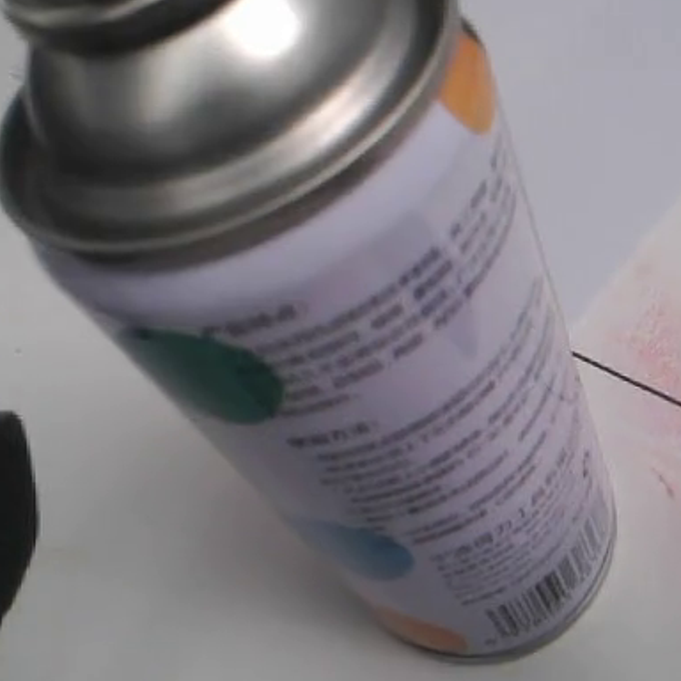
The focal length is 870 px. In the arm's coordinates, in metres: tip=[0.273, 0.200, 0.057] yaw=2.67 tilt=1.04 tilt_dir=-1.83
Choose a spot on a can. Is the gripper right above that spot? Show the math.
Can: pixel (344, 314)
Going straight down, the gripper lands at: (405, 545)
Error right in the picture ≈ 0.007 m (measured parallel to the ground, though from here the point appears left of the landing spot)
Error up in the picture ≈ 0.008 m
Picture right, in the arm's axes = (cos(yaw), sin(yaw)) = (cos(2.67), sin(2.67)) = (-0.891, 0.454)
Picture up, in the arm's axes = (-sin(yaw), cos(yaw)) = (-0.454, -0.891)
Move = error right × picture right + error up × picture up = 0.007 × (-0.891, 0.454) + 0.008 × (-0.454, -0.891) = (-0.010, -0.004) m
Goal = tip + move = (0.273, 0.200) + (-0.010, -0.004) = (0.263, 0.196) m
Length of the move = √((-0.010)² + (-0.004)²) = 0.011 m
Lined up (within 0.02 m)? 0.011 < 0.02, so yes
